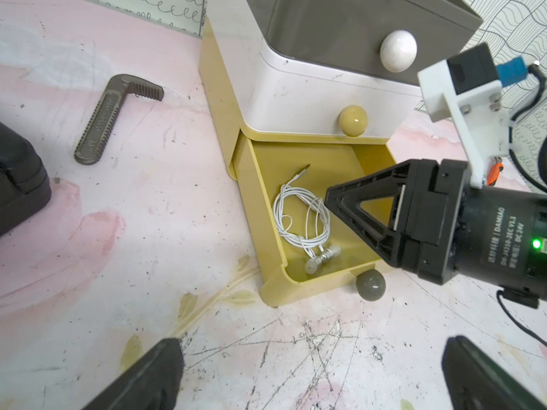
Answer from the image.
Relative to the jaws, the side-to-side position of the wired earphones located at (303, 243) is 1 cm to the left.
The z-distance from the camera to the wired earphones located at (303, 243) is 29 cm.
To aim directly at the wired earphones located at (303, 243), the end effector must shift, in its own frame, down.
